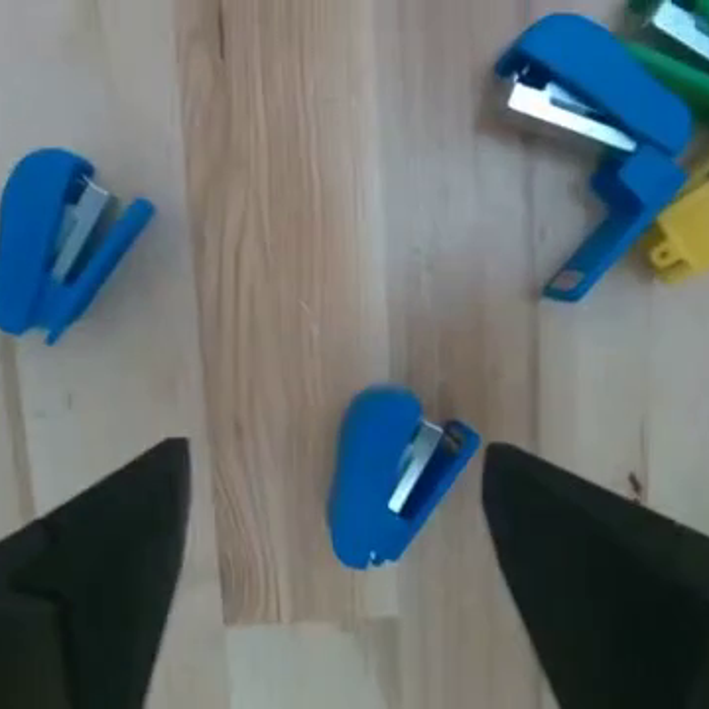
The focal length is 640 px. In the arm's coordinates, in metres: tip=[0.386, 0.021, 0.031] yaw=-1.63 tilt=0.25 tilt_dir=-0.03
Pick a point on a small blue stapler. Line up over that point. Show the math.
Small blue stapler: pixel (392, 473)
Going straight down, the gripper lands at: (324, 416)
Error right in the image ≈ 0.015 m
Error up in the image ≈ -0.011 m
Image right, in the arm's axes = (cos(yaw), sin(yaw)) = (cos(-1.63), sin(-1.63)) = (-0.059, -0.998)
Image up, in the arm's axes = (-sin(yaw), cos(yaw)) = (0.998, -0.059)
Move = error right × image right + error up × image up = 0.015 × (-0.059, -0.998) + (-0.011) × (0.998, -0.059) = (-0.012, -0.014) m
Target = tip + move = (0.386, 0.021) + (-0.012, -0.014) = (0.374, 0.007) m
Distance to move = √((-0.012)² + (-0.014)²) = 0.018 m
Lined up to begin with (within 0.02 m)? 0.018 < 0.02, so yes
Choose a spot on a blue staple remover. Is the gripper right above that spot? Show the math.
Blue staple remover: pixel (593, 121)
Going straight down, the gripper lands at: (324, 416)
Error right in the image ≈ 0.053 m
Error up in the image ≈ 0.063 m
Image right, in the arm's axes = (cos(yaw), sin(yaw)) = (cos(-1.63), sin(-1.63)) = (-0.059, -0.998)
Image up, in the arm's axes = (-sin(yaw), cos(yaw)) = (0.998, -0.059)
Move = error right × image right + error up × image up = 0.053 × (-0.059, -0.998) + 0.063 × (0.998, -0.059) = (0.060, -0.057) m
Target = tip + move = (0.386, 0.021) + (0.060, -0.057) = (0.446, -0.036) m
Distance to move = √(0.060² + (-0.057)²) = 0.083 m
Lined up (within 0.02 m)? 0.083 ≥ 0.02, so no
